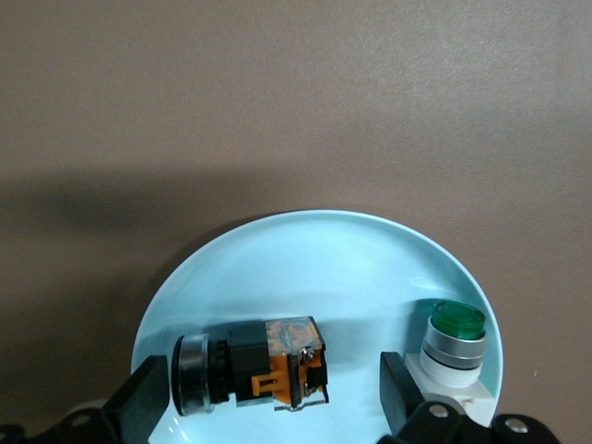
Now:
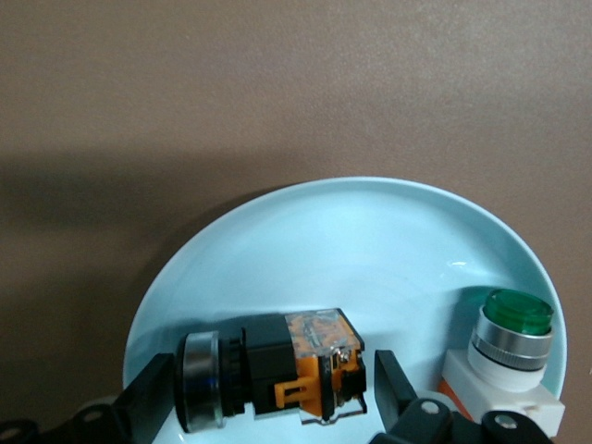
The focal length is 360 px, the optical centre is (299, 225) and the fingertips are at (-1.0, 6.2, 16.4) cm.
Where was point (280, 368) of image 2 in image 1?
[256, 364]
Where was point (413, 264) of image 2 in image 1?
[373, 279]
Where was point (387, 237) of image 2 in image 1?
[351, 257]
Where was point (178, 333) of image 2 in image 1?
[177, 334]
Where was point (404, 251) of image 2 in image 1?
[366, 269]
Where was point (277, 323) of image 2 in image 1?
[258, 328]
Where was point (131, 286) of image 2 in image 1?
[138, 295]
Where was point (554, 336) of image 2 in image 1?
[488, 339]
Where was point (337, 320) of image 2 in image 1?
[308, 326]
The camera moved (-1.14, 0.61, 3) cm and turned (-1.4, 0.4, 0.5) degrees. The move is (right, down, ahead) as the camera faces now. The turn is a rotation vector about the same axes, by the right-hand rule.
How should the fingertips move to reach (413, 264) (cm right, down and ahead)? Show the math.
Same point in image 1: (373, 279)
Lens distortion: small
Without the rotation = (373, 279) rotated by (1.4, -0.4, -0.5) degrees = (371, 269)
Parallax in x = 371 - 413 = -42 px
Pixels from centre = 371 - 299 = 72 px
Depth = (focal length · move right - pixels from centre · move ahead) / parallax = (360 · (-1.14) - 72 · 3) / (-42) = (-410.4 - 216) / (-42) = -626.4 / (-42) = 14.9 cm
Right of the camera = (x - centre x) · depth / focal length = (413 - 299) · 14.9 / 360 = 4.7 cm
Down from the camera = (y - centre y) · depth / focal length = (264 - 225) · 14.9 / 360 = 1.6 cm
Offset = (right, down, depth) - fingertips = (4.7, 1.6, 14.9) - (-1.0, 6.2, 16.4) = (5.7, -4.6, -1.5) cm
Between the fingers? no
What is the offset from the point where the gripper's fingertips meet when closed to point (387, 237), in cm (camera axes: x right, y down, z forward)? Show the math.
Same point in image 1: (351, 257)
Lens distortion: small
Without the rotation = (351, 257) rotated by (1.4, -0.4, -0.5) degrees = (349, 248)
Parallax in x = 349 - 387 = -38 px
Pixels from centre = 349 - 299 = 50 px
Depth = (focal length · move right - pixels from centre · move ahead) / parallax = (360 · (-1.14) - 50 · 3) / (-38) = (-410.4 - 150) / (-38) = -560.4 / (-38) = 14.7 cm
Right of the camera = (x - centre x) · depth / focal length = (387 - 299) · 14.7 / 360 = 3.6 cm
Down from the camera = (y - centre y) · depth / focal length = (237 - 225) · 14.7 / 360 = 0.5 cm
Offset = (right, down, depth) - fingertips = (3.6, 0.5, 14.7) - (-1.0, 6.2, 16.4) = (4.6, -5.7, -1.7) cm
Between the fingers? no
